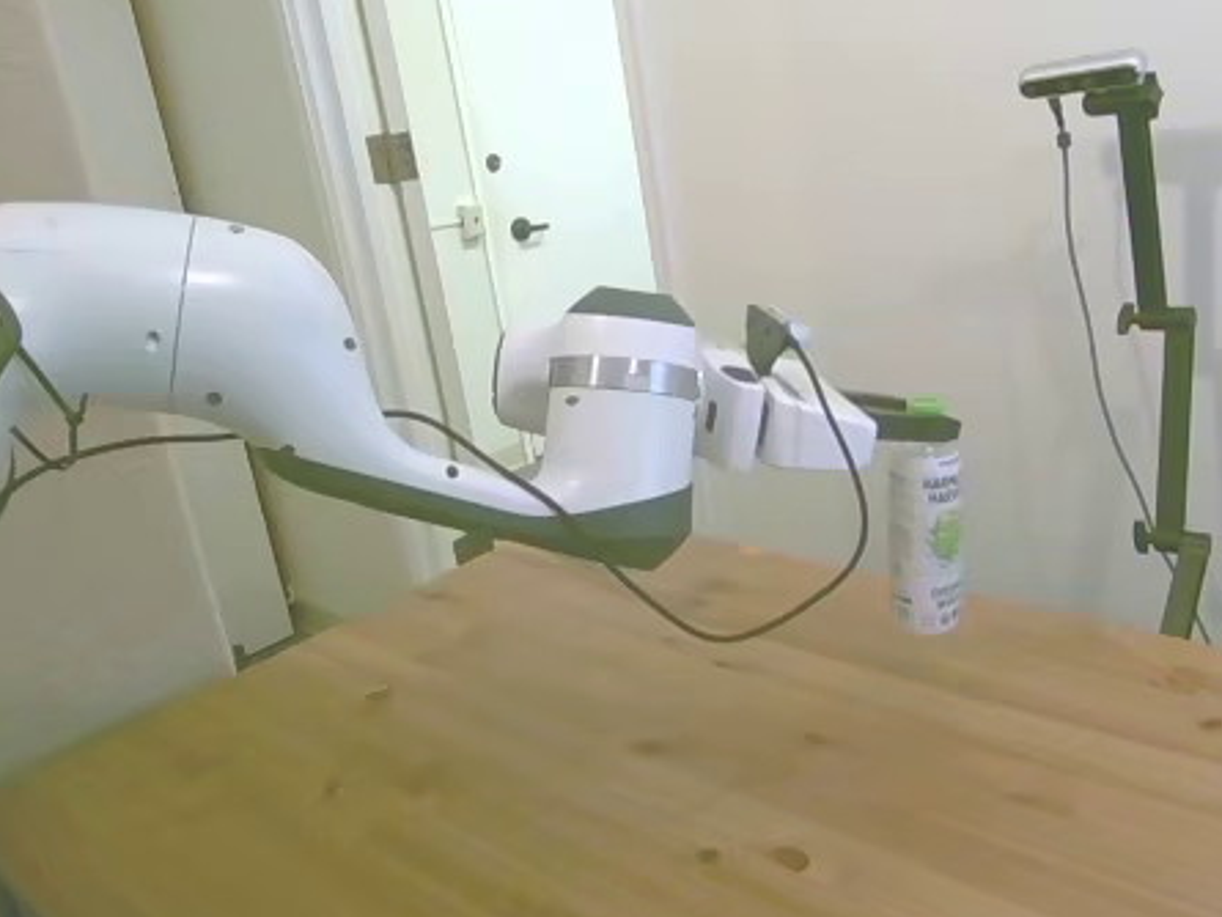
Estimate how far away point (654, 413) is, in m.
0.669
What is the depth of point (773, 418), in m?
0.739
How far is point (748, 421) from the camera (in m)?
0.735
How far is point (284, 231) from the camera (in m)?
0.510
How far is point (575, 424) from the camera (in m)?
0.668
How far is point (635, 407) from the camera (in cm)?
66.4
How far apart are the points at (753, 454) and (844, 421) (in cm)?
6.6
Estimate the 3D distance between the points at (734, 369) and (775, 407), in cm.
5.3
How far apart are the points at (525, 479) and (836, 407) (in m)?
0.251
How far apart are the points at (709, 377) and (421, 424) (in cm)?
24.9
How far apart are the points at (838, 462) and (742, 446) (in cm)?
6.7
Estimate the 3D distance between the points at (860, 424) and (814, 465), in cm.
4.3
